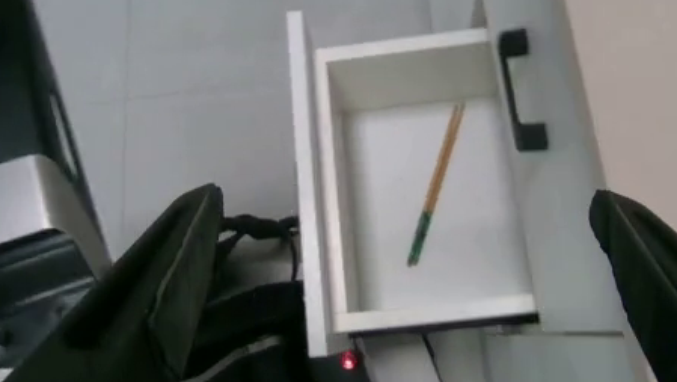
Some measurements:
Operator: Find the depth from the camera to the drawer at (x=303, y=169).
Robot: 52.6 cm
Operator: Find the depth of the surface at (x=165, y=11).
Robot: 138.3 cm
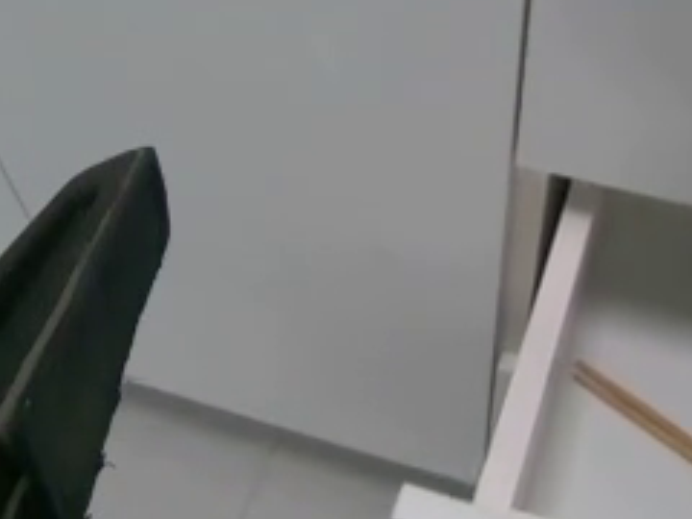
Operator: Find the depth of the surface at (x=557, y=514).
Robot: 57.9 cm
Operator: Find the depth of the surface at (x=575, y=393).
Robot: 62.9 cm
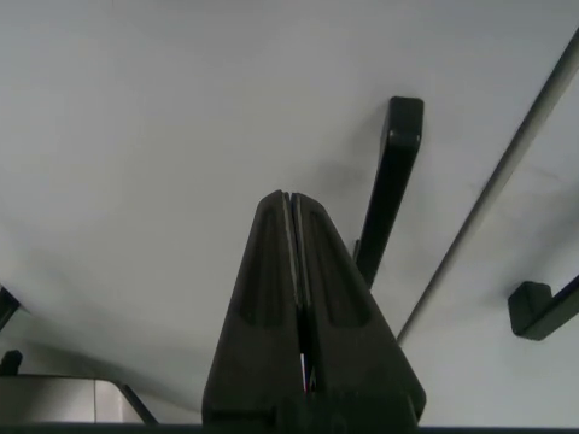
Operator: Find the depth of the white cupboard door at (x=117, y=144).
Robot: 18.7 cm
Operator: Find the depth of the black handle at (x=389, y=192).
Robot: 14.4 cm
